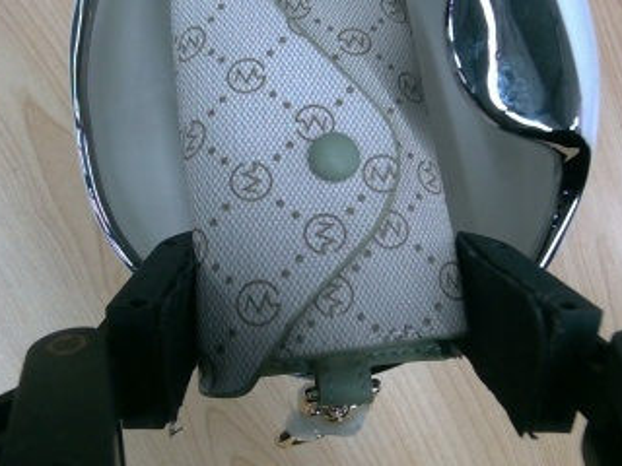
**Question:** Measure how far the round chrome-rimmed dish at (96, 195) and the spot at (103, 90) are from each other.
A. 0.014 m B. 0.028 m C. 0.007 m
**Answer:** B.

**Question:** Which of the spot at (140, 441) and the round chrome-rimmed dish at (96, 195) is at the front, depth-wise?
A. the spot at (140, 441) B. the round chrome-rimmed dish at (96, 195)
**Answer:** B.

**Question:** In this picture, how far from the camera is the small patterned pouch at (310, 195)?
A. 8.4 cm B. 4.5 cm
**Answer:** A.

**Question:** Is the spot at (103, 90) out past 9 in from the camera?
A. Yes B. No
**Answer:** B.

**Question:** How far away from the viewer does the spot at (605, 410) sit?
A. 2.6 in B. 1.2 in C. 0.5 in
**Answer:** A.

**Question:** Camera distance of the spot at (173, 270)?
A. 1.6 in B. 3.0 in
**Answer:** B.

